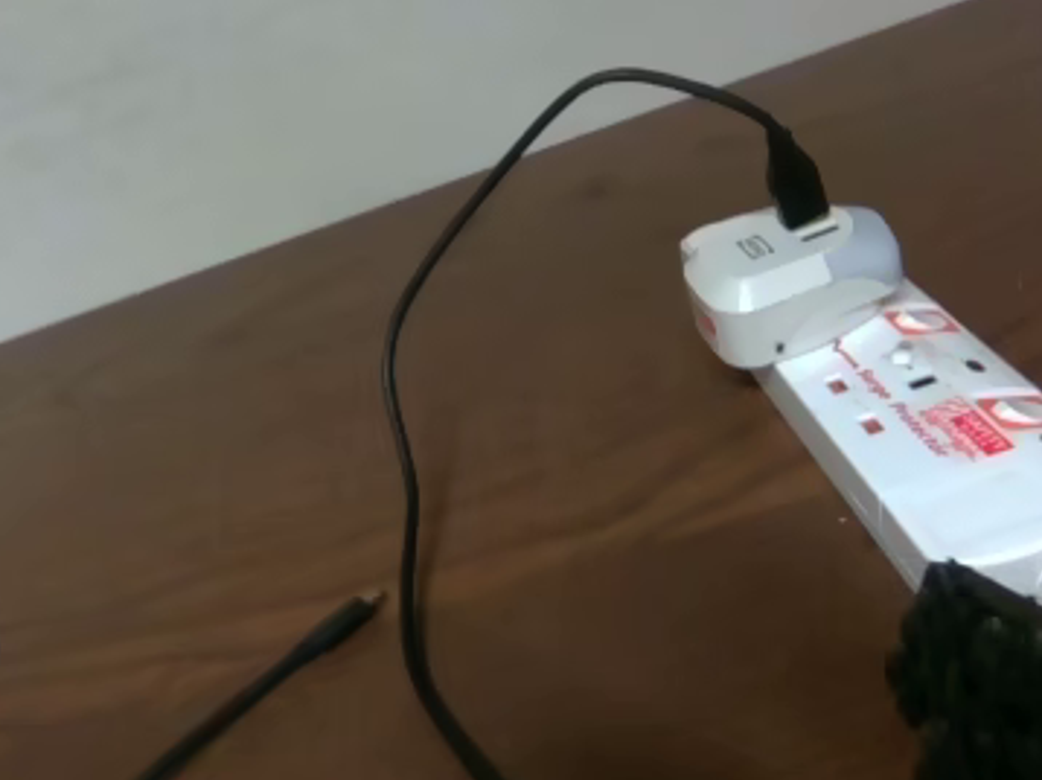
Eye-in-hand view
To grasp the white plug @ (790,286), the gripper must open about 7 centimetres.
